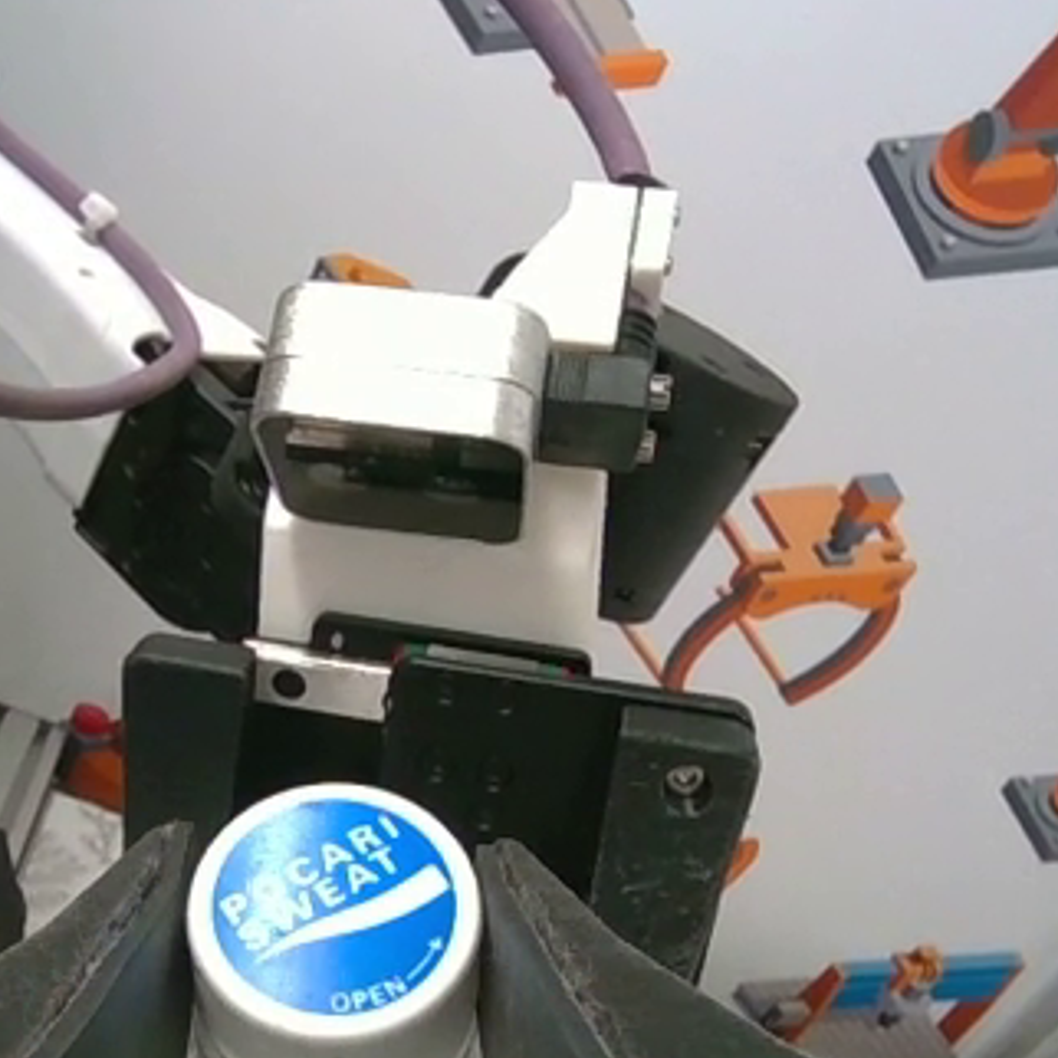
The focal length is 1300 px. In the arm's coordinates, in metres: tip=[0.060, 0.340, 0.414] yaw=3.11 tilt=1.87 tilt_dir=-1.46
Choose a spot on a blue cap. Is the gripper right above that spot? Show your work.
Blue cap: pixel (333, 905)
Where the gripper would land: below the picture
Error right in the picture ≈ -0.004 m
Error up in the picture ≈ -0.021 m (measured parallel to the ground, though from here the point appears above the landing spot)
Picture right, in the arm's axes = (cos(yaw), sin(yaw)) = (cos(3.11), sin(3.11)) = (-1.000, 0.032)
Picture up, in the arm's axes = (-sin(yaw), cos(yaw)) = (-0.032, -1.000)
Move = error right * picture right + error up * picture up = -0.004 * (-1.000, 0.032) + (-0.021) * (-0.032, -1.000) = (0.005, 0.021) m
Goal = tip + move = (0.060, 0.340) + (0.005, 0.021) = (0.065, 0.361) m
Length of the move = sqrt(0.005^2 + 0.021^2) = 0.022 m
Lined up (within 0.02 m)? 0.022 >= 0.02, so no
